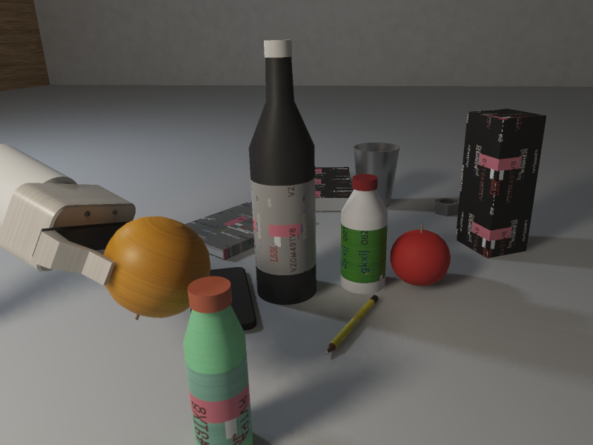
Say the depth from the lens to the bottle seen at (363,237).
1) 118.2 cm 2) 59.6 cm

2

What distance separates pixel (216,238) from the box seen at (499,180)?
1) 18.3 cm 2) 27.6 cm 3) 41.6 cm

3

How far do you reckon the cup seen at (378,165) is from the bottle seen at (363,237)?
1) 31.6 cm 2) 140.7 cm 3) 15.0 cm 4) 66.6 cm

1

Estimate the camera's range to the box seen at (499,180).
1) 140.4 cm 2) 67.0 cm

2

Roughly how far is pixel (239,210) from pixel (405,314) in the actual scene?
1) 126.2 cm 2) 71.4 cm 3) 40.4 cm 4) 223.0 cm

3

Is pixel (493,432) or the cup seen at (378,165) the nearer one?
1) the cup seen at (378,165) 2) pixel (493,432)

2

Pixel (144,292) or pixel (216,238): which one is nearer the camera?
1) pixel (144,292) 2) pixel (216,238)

1

